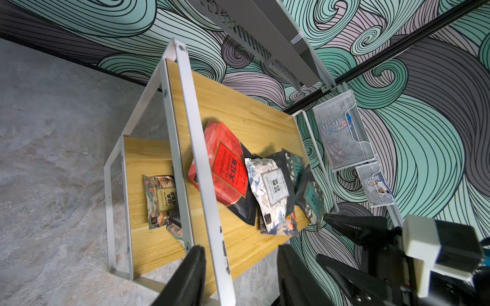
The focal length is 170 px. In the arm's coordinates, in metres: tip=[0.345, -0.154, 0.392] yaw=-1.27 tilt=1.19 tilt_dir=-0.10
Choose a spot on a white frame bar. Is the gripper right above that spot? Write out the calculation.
White frame bar: pixel (176, 50)
Going straight down, the gripper lands at: (213, 255)
Error right in the picture ≈ -0.059 m
Error up in the picture ≈ 0.144 m
Picture right, in the arm's axes = (cos(yaw), sin(yaw)) = (cos(-1.27), sin(-1.27)) = (0.296, -0.955)
Picture up, in the arm's axes = (-sin(yaw), cos(yaw)) = (0.955, 0.296)
Move = error right · picture right + error up · picture up = -0.059 · (0.296, -0.955) + 0.144 · (0.955, 0.296) = (0.120, 0.099) m
New position = tip + move = (0.345, -0.154) + (0.120, 0.099) = (0.465, -0.055) m
Length of the move = √(0.120² + 0.099²) = 0.156 m
Lined up (within 0.02 m)? 0.156 ≥ 0.02, so no
